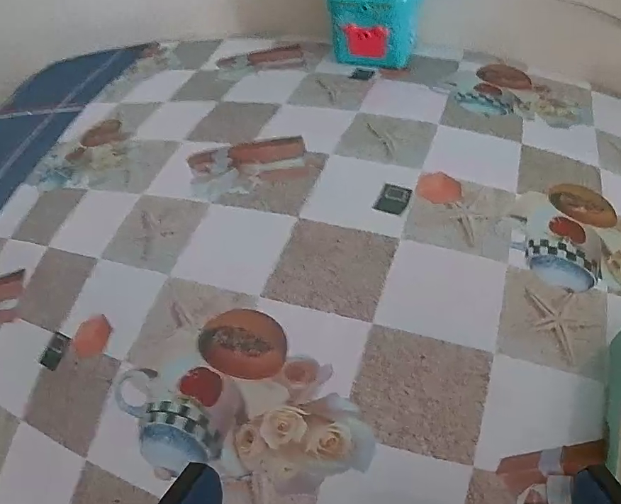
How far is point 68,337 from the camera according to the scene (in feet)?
0.831

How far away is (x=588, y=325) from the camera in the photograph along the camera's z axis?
0.208 meters

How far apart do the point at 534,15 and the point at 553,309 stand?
12.38 inches

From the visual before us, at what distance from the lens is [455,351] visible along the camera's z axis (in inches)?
8.28

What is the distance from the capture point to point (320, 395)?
0.678 feet

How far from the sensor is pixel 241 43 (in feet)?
1.526

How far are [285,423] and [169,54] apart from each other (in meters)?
0.463

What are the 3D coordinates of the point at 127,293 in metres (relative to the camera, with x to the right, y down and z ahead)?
(-0.120, 0.021, 0.266)

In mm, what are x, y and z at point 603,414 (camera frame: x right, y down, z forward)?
(150, 79, 175)

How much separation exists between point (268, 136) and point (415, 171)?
12.1cm

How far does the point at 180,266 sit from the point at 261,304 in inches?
2.59

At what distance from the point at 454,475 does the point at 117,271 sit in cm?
24.3

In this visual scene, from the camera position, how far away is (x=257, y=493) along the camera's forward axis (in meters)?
0.181

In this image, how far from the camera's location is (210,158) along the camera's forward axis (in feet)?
1.098

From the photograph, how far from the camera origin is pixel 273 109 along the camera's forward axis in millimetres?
366

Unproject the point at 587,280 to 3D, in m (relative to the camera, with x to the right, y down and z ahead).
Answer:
(0.166, 0.011, 0.225)

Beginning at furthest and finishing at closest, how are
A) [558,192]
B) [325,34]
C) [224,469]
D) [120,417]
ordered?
[325,34] > [558,192] > [120,417] > [224,469]

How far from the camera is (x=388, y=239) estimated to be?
0.260m

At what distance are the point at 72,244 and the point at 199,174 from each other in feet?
0.369

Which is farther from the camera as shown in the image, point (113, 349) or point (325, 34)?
point (325, 34)

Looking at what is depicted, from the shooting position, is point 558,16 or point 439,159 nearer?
point 439,159

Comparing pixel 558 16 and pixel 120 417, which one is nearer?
pixel 120 417

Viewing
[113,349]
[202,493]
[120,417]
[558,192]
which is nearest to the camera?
[202,493]
